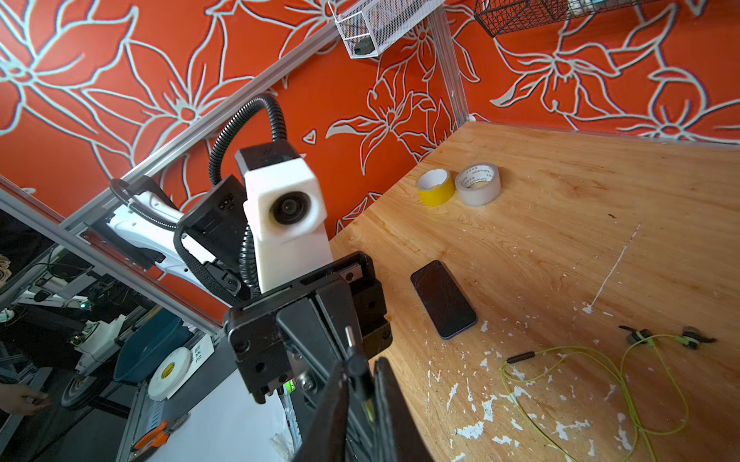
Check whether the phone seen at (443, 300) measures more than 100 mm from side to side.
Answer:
no
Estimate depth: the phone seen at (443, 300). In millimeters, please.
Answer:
482 mm
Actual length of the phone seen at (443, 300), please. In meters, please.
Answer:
0.147 m
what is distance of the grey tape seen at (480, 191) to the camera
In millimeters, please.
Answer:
581 mm
